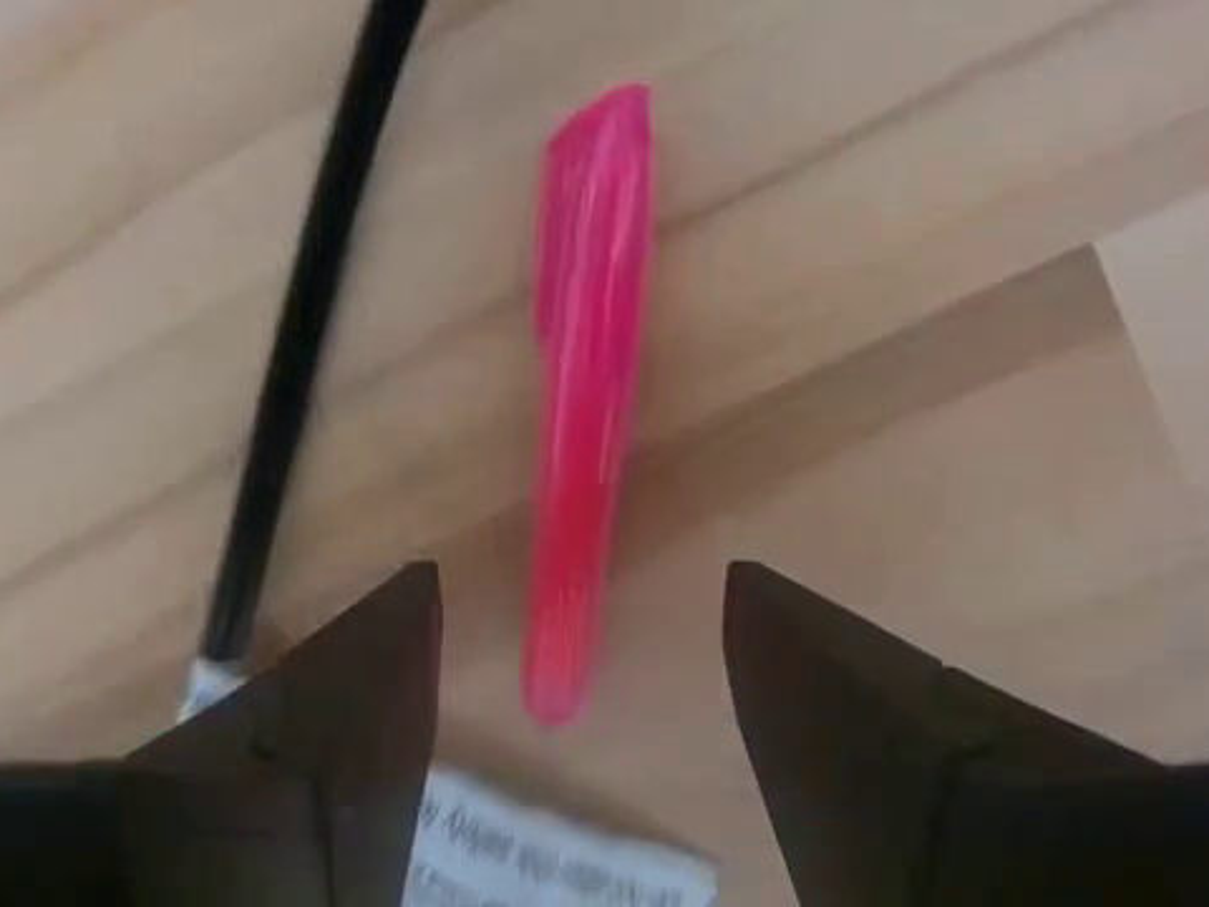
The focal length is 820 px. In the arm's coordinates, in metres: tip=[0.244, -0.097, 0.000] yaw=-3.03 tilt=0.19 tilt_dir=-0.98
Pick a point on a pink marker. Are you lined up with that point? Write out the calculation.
Pink marker: pixel (585, 401)
Spot straight below the gripper: (589, 566)
Error right in the picture: about -0.001 m
Error up in the picture: about 0.025 m
Picture right, in the arm's axes = (cos(yaw), sin(yaw)) = (cos(-3.03), sin(-3.03)) = (-0.994, -0.111)
Picture up, in the arm's axes = (-sin(yaw), cos(yaw)) = (0.111, -0.994)
Move = error right * picture right + error up * picture up = -0.001 * (-0.994, -0.111) + 0.025 * (0.111, -0.994) = (0.004, -0.025) m
Target = tip + move = (0.244, -0.097) + (0.004, -0.025) = (0.248, -0.122) m
Distance to move = sqrt(0.004^2 + (-0.025)^2) = 0.025 m
Lined up (within 0.02 m)? 0.025 >= 0.02, so no
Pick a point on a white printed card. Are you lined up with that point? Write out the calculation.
White printed card: pixel (545, 845)
Spot straight below the gripper: (589, 566)
Error right in the picture: about -0.006 m
Error up in the picture: about -0.049 m
Picture right, in the arm's axes = (cos(yaw), sin(yaw)) = (cos(-3.03), sin(-3.03)) = (-0.994, -0.111)
Picture up, in the arm's axes = (-sin(yaw), cos(yaw)) = (0.111, -0.994)
Move = error right * picture right + error up * picture up = -0.006 * (-0.994, -0.111) + (-0.049) * (0.111, -0.994) = (0.001, 0.049) m
Target = tip + move = (0.244, -0.097) + (0.001, 0.049) = (0.245, -0.048) m
Distance to move = sqrt(0.001^2 + 0.049^2) = 0.049 m
Lined up (within 0.02 m)? 0.049 >= 0.02, so no
